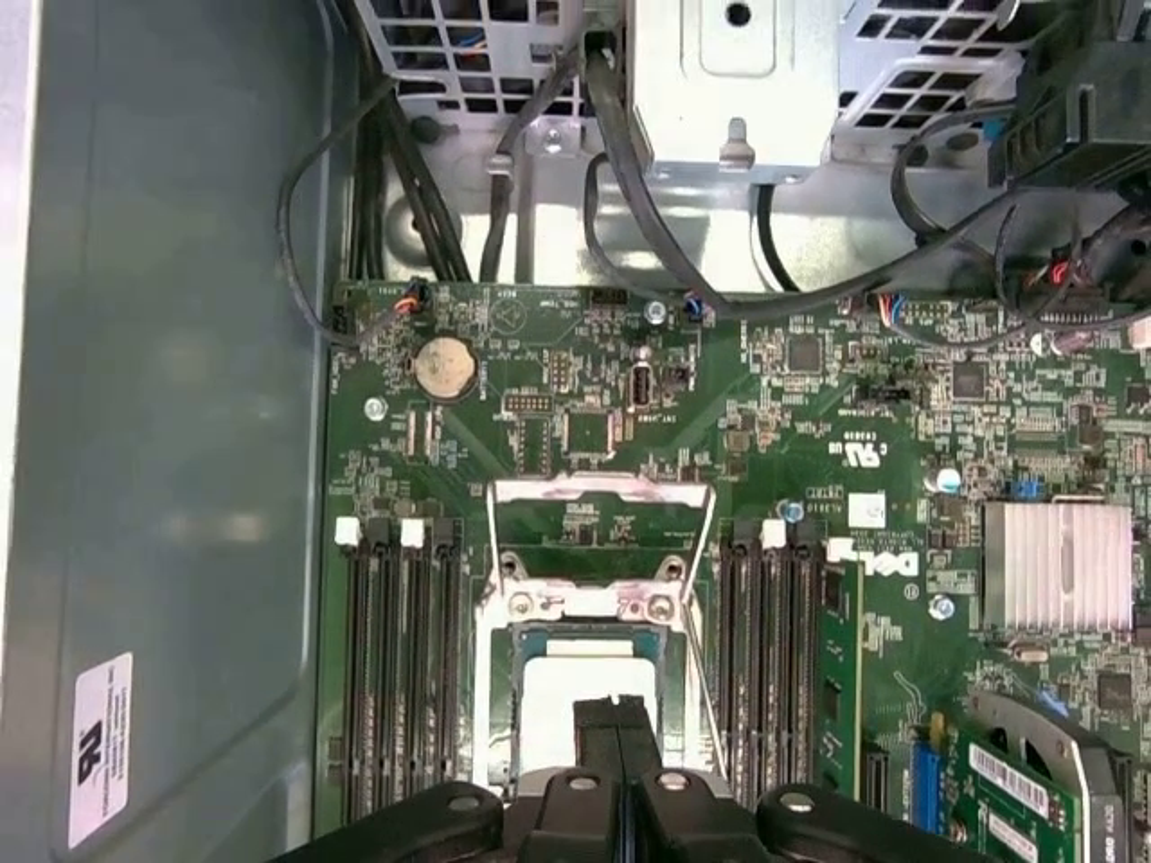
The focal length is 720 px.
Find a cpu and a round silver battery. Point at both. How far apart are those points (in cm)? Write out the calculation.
Cpu: at (549, 721), depth: about 22.9 cm
Round silver battery: at (445, 369), depth: about 23.7 cm
Gap across the image: about 11.9 cm
Depth gap = 23.7 - 22.9 = 0.8 cm
Total distance = sqrt(gap across the image^2 + depth gap^2) = sqrt(11.9^2 + 0.8^2) = 11.9 cm
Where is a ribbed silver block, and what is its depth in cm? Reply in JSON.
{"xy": [1056, 563], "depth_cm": 23.4}
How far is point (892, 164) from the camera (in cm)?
26.5
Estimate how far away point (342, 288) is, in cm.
24.4
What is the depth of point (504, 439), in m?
0.242
